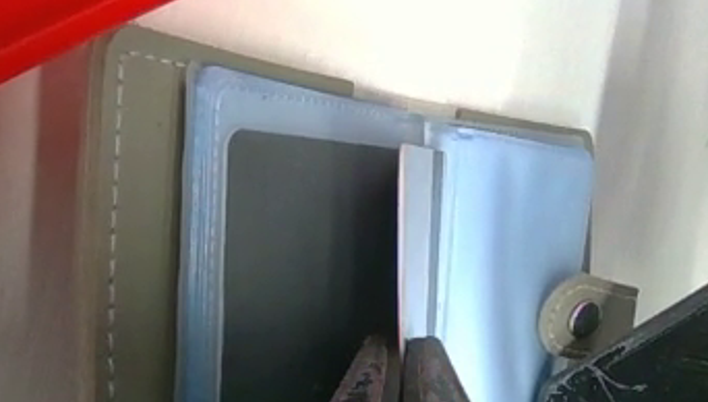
The photo places the spot at x=624, y=245 at a depth of 260 millimetres.
From the camera's viewpoint, the closer of the spot at x=379, y=63 and the spot at x=123, y=357 is the spot at x=123, y=357.
Along the camera's viewing axis, the spot at x=553, y=32 is 226 millimetres out.
From the look of it, the spot at x=73, y=382 is 127 millimetres from the camera.
The straight-line distance between the spot at x=553, y=32 and the spot at x=624, y=245 is 72 millimetres.
